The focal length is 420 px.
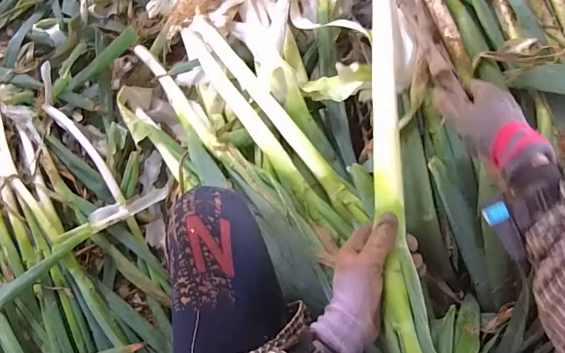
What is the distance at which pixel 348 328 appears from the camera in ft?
1.18

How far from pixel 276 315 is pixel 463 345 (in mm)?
225

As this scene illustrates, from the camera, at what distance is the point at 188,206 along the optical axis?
0.38m

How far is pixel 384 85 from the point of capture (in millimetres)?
474

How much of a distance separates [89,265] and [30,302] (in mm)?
149

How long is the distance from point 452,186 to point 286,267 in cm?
24.5

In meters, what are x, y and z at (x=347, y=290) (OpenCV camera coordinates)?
(0.060, 0.106, 0.375)

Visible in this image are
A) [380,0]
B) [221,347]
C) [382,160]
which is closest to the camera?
[221,347]

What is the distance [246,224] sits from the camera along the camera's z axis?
0.39m

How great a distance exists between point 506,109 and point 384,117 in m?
0.14

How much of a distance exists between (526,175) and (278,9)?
53.3 centimetres

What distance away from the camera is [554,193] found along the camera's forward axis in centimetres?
31.9

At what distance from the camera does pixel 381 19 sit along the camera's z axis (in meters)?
0.52

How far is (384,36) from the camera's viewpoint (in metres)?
0.51

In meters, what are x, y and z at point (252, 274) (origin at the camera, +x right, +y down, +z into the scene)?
(-0.029, 0.090, 0.383)

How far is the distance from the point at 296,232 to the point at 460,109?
26.8 cm

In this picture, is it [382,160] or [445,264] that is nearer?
[382,160]

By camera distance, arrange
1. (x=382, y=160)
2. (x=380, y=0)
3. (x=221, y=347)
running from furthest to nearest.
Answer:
(x=380, y=0) → (x=382, y=160) → (x=221, y=347)

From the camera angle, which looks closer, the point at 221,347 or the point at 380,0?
the point at 221,347

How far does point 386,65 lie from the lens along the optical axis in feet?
1.60

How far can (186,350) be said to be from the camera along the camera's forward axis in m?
0.36

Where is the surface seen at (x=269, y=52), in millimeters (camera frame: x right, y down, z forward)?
(-26, -203, 671)
